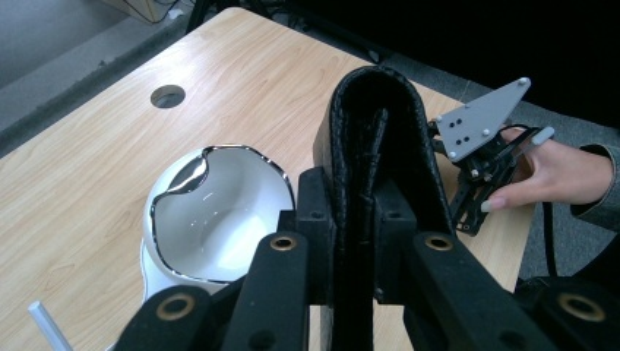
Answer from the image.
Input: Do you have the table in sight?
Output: Yes
